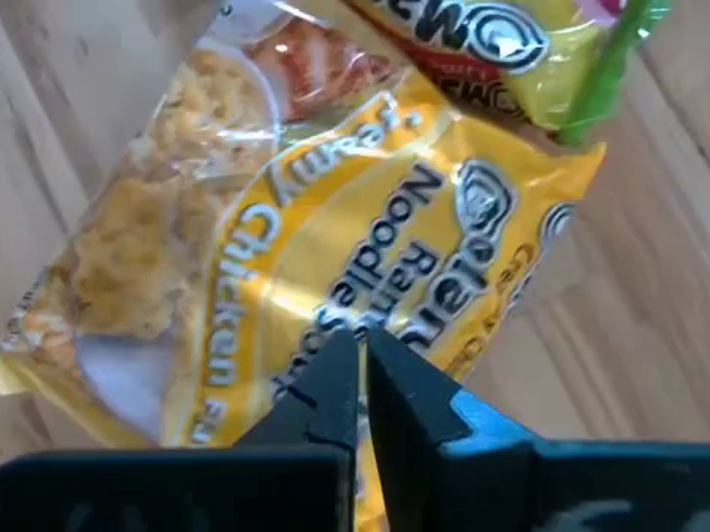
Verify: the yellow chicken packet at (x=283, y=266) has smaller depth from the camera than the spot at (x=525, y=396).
Yes
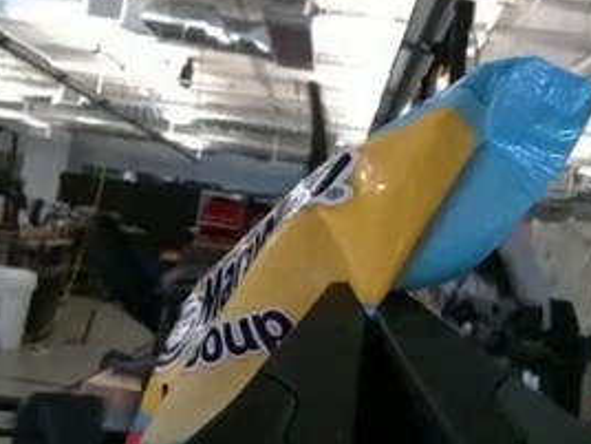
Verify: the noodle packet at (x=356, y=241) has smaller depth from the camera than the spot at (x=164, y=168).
Yes
